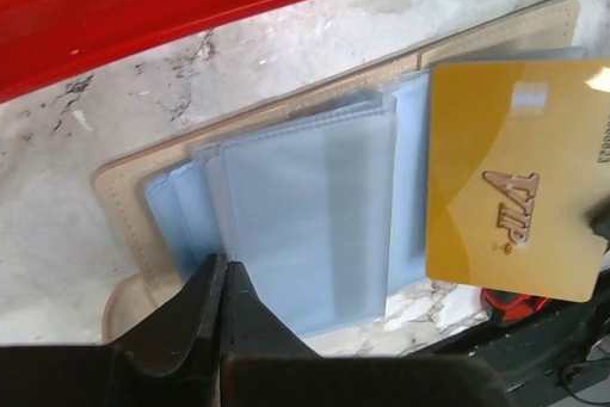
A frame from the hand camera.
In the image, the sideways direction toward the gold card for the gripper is right.
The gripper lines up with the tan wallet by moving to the right.
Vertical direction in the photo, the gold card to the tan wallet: up.
